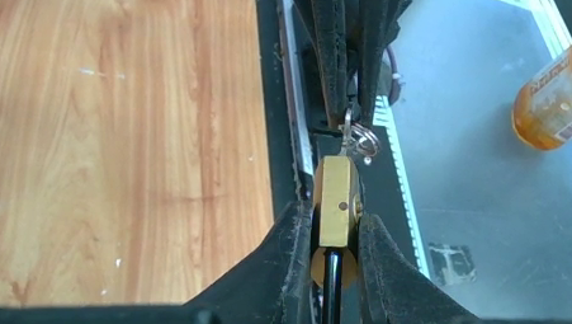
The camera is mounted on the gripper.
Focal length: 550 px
The camera is separated from pixel x=313, y=164 by 0.583 metres.
In the depth comparison of pixel x=318, y=14 and pixel x=308, y=164, the closer one is pixel x=318, y=14.
The brass padlock located at x=336, y=200 sits 0.137 metres from the camera.
The distance separating the brass padlock located at x=336, y=200 and pixel x=17, y=81 is roughly 0.448 metres.
The actual distance between pixel x=313, y=164 and pixel x=467, y=272 is close to 0.205 metres.
From where the picture was taken, pixel x=17, y=81 is about 0.502 metres away.
